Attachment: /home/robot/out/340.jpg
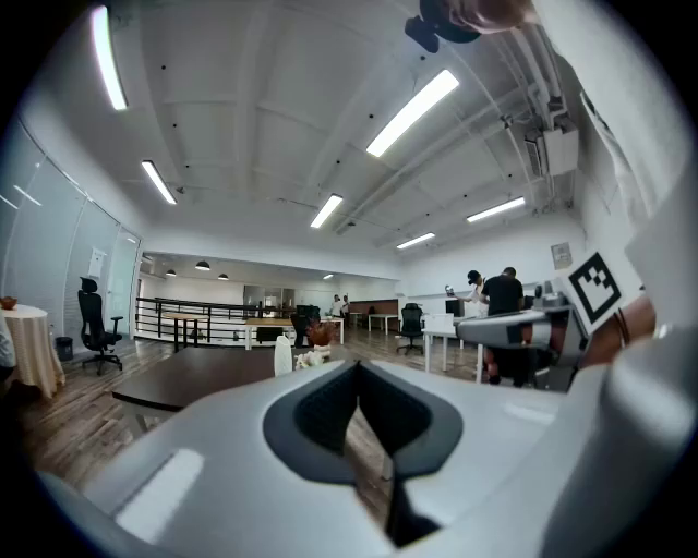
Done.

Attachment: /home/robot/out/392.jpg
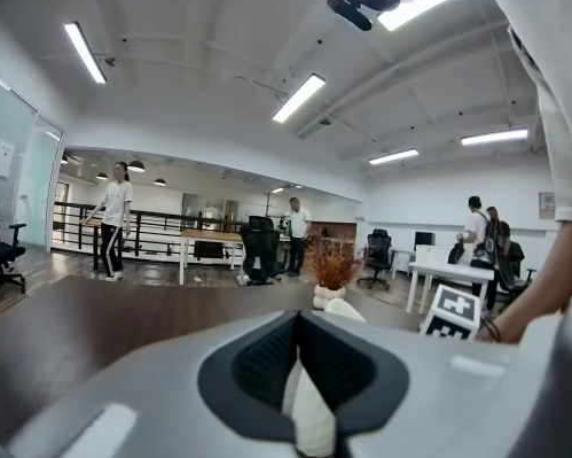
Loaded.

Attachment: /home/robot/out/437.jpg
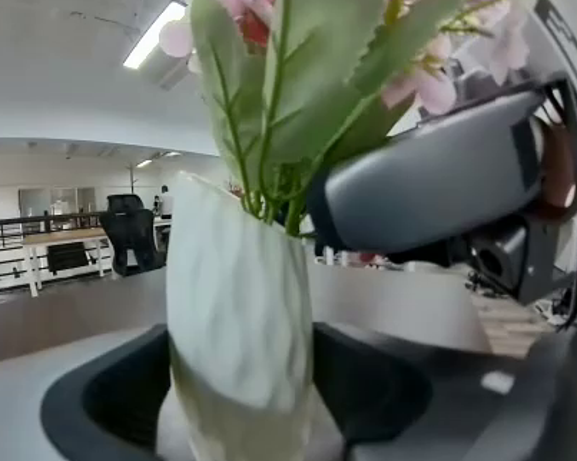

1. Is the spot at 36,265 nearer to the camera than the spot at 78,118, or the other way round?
The spot at 36,265
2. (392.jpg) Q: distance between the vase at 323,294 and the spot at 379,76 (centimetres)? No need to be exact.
305cm
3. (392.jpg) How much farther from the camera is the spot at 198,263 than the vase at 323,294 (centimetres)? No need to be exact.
291cm
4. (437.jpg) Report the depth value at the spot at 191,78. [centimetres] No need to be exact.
312cm
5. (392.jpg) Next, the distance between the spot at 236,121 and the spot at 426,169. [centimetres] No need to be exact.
494cm
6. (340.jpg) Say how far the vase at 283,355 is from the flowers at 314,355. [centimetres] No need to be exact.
22cm
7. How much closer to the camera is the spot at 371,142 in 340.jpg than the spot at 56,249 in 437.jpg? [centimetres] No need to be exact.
80cm
